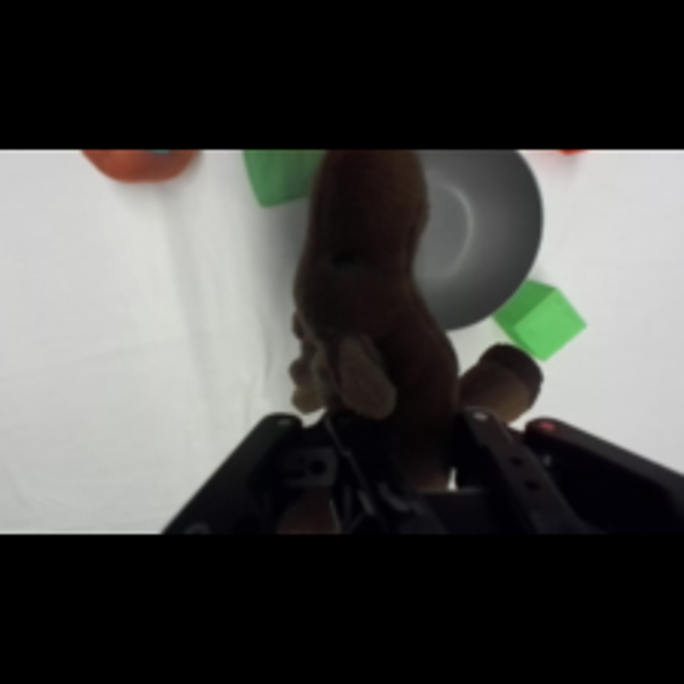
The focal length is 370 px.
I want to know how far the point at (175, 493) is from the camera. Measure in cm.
47.2 centimetres from the camera.
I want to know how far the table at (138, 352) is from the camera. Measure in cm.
40.7 centimetres from the camera.
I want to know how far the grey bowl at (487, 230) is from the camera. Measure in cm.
38.3 centimetres from the camera.
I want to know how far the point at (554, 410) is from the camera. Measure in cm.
48.0 centimetres from the camera.
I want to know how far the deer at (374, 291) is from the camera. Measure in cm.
11.9 centimetres from the camera.
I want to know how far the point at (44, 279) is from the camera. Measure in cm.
37.3 centimetres from the camera.
